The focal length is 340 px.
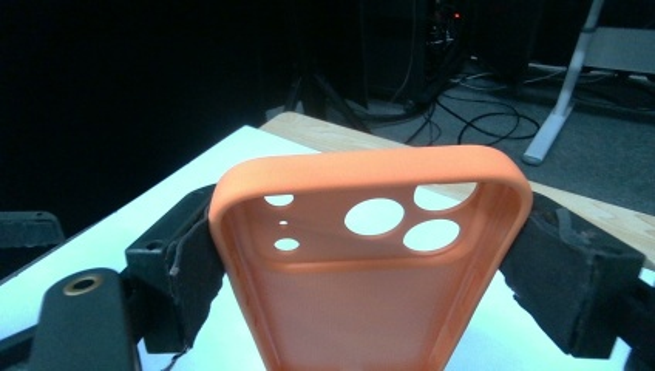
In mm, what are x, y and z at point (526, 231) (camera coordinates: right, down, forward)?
(46, 11, 77)

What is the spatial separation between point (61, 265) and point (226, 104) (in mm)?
981

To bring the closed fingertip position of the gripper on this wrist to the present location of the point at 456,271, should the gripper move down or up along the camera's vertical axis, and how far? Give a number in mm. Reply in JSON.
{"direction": "down", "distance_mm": 18}

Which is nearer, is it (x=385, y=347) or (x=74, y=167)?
(x=385, y=347)

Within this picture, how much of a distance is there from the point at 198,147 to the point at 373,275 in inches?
49.91

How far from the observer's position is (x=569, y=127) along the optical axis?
1.464 metres

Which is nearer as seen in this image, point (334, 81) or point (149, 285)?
point (149, 285)

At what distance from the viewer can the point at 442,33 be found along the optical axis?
169.1 cm

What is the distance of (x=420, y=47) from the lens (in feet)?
4.731

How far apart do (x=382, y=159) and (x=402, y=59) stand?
158.7 cm

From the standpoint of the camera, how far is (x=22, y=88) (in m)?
0.767

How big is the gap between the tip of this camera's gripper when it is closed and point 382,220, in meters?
0.285

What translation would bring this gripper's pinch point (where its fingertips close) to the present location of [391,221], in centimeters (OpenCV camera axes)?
(6.5, 3.6, 27.3)

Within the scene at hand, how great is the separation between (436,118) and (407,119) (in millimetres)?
143

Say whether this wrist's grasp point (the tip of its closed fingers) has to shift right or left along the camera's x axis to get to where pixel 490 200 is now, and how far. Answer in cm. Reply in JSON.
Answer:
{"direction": "right", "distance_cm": 3.1}

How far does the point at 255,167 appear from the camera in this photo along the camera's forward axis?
73 mm

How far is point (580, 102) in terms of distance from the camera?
1.578 meters

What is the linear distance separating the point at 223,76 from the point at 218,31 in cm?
15.3

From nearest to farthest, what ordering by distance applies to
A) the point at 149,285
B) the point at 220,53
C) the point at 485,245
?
the point at 149,285, the point at 485,245, the point at 220,53

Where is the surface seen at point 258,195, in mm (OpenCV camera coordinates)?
(-14, 2, 70)

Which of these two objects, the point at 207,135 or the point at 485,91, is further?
the point at 485,91

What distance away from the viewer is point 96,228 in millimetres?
446

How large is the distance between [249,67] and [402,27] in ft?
2.155

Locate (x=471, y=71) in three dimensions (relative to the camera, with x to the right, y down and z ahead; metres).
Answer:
(0.848, -0.659, 1.953)

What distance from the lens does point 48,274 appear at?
15.68 inches

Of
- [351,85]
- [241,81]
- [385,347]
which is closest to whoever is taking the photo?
[385,347]

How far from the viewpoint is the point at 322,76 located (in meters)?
1.542
